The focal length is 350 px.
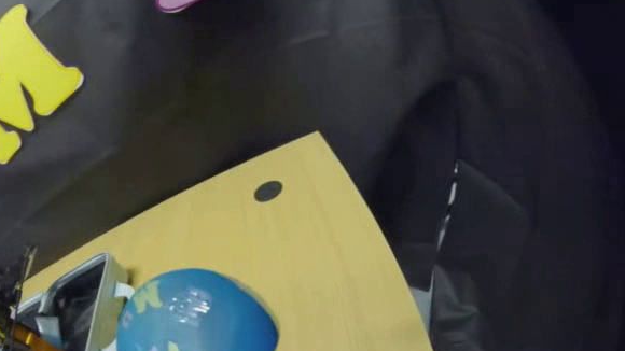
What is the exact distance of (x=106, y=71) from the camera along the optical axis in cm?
65.6

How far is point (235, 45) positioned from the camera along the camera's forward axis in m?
0.71

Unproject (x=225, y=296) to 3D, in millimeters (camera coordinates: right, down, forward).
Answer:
(-17, 28, 67)

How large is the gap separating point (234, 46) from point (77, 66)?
1.099 ft

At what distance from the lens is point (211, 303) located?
6.4 cm

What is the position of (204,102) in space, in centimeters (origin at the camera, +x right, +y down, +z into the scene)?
(-22.3, -19.2, 75.8)

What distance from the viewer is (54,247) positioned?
79.0cm

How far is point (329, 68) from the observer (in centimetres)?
79.0

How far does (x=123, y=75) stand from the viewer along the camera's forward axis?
0.67m

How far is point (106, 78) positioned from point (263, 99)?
34.5cm

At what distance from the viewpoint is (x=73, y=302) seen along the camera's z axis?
52.4cm

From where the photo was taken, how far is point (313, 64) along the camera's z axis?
2.546ft

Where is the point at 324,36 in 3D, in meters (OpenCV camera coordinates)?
(0.052, -0.361, 0.751)

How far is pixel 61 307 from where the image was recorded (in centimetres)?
50.8
